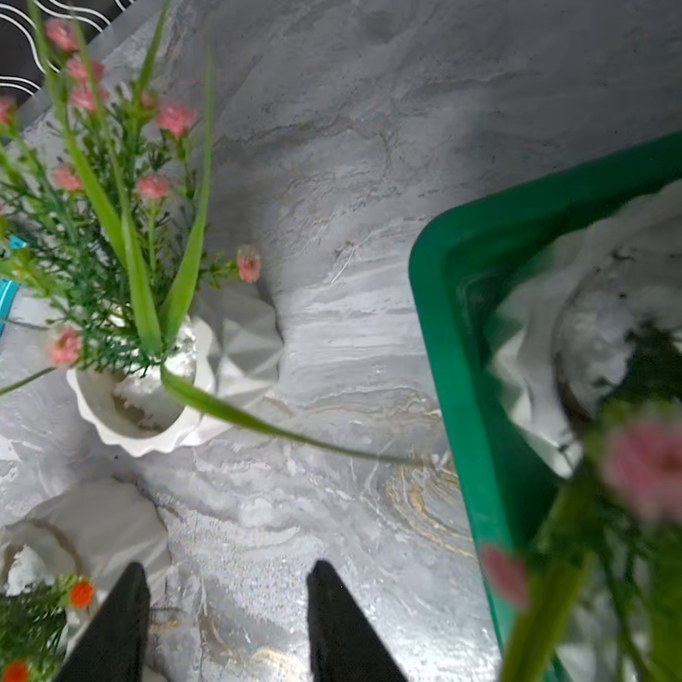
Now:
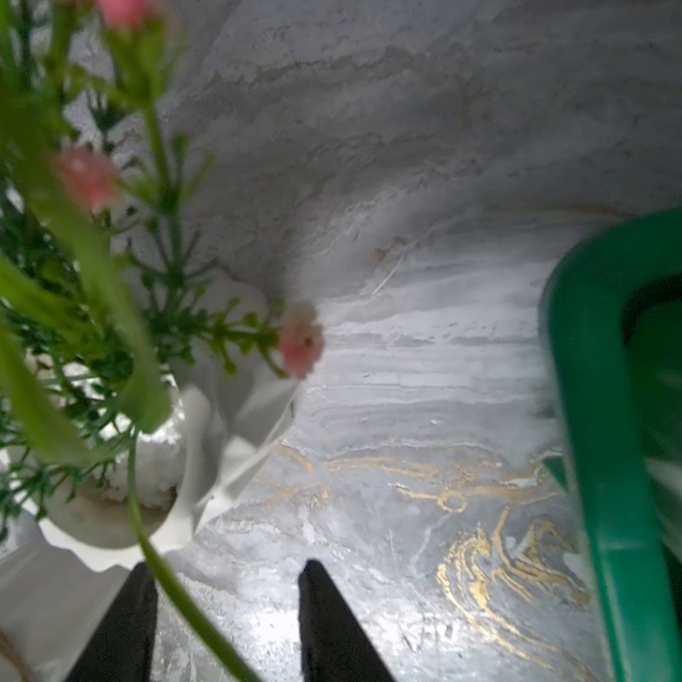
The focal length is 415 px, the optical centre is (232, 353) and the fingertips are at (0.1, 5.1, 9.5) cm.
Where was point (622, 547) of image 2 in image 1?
[452, 403]
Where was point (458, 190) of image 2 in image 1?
[386, 207]
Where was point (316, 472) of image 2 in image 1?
[296, 417]
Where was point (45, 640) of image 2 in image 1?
[92, 542]
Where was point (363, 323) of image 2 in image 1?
[326, 303]
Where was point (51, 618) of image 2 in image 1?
[96, 528]
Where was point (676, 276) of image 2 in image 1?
[470, 242]
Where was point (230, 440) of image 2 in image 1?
[225, 362]
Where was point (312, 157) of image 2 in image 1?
[288, 188]
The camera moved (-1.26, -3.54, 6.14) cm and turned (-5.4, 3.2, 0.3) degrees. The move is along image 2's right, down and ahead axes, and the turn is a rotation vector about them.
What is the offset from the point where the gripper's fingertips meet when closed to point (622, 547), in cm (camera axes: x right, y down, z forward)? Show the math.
Match in image 1: (452, 403)
Lens distortion: small
Without the rotation = (452, 403) rotated by (5.4, -3.2, -0.3) degrees = (422, 362)
Disparity in x = 422 - 622 = -200 px
Pixels from centre = 422 - 232 = 190 px
Depth = (focal length * move right - pixels from centre * move ahead) / disparity = (415 * (-1.26) - 190 * 6.14) / (-200) = (-522.9 - 1166.6) / (-200) = -1689.5 / (-200) = 8.4 cm
Right of the camera ≈ 8.0 cm
Down from the camera ≈ 3.7 cm
Offset = (right, down, depth) - fingertips = (8.0, 3.7, 8.4) - (0.1, 5.1, 9.5) = (7.9, -1.4, -1.1) cm
Would the fingertips close on that exact spot? no
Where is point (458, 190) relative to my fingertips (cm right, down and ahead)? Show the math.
Match in image 1: (386, 207)
Lens distortion: small
Without the rotation = (386, 207) rotated by (5.4, -3.2, -0.3) degrees = (365, 164)
Disparity in x = 365 - 458 = -93 px
Pixels from centre = 365 - 232 = 133 px
Depth = (focal length * move right - pixels from centre * move ahead) / disparity = (415 * (-1.26) - 133 * 6.14) / (-93) = (-522.9 - 816.62) / (-93) = -1339.52 / (-93) = 14.4 cm
Right of the camera ≈ 7.9 cm
Down from the camera ≈ -5.3 cm
Offset = (right, down, depth) - fingertips = (7.9, -5.3, 14.4) - (0.1, 5.1, 9.5) = (7.8, -10.4, 4.9) cm
Would the fingertips close on that exact spot? no
